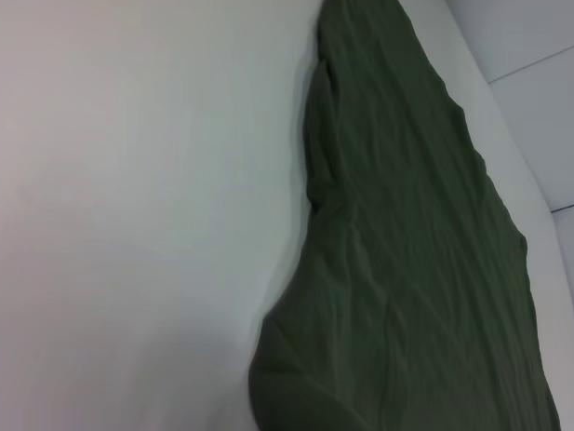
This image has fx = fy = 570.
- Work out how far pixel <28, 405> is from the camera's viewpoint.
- 5.6 inches
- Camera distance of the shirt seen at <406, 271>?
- 15.4 inches
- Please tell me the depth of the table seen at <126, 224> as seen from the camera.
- 7.4 inches
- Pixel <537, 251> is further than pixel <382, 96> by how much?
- 17.5 inches
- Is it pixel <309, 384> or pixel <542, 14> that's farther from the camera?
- pixel <542, 14>
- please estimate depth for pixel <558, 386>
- 28.3 inches
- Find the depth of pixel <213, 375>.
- 7.9 inches
